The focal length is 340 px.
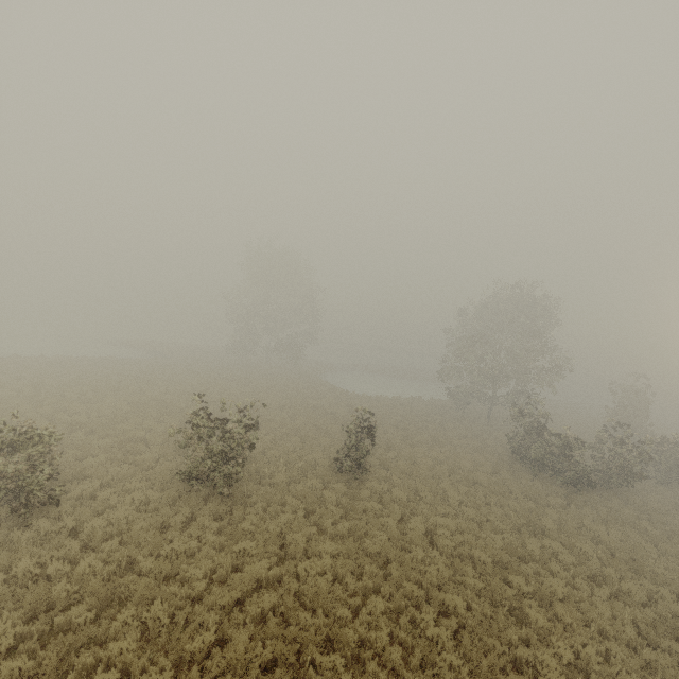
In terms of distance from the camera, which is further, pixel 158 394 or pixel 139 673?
pixel 158 394

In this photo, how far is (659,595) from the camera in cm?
1116

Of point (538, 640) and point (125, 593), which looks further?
point (538, 640)

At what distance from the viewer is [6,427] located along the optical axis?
10031 millimetres

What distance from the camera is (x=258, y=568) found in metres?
9.71

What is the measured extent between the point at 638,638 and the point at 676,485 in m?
20.4

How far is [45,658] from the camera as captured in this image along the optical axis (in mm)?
6598

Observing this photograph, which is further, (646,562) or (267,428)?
(267,428)

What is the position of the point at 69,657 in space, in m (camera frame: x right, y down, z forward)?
(-5.35, 6.29, 6.72)

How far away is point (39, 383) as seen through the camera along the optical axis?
23781mm

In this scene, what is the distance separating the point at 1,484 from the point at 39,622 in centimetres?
457

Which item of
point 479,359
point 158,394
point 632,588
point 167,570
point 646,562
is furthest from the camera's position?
point 479,359

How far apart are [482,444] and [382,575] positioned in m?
19.3

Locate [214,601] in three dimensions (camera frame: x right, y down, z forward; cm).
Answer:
(-307, 644, 836)

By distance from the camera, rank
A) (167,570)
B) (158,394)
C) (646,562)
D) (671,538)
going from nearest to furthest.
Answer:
(167,570)
(646,562)
(671,538)
(158,394)

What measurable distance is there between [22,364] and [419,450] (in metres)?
32.1

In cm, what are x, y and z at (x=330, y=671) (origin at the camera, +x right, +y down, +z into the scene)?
(-19, 711, 729)

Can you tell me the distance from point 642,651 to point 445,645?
219 inches

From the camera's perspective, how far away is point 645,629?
32.8 feet
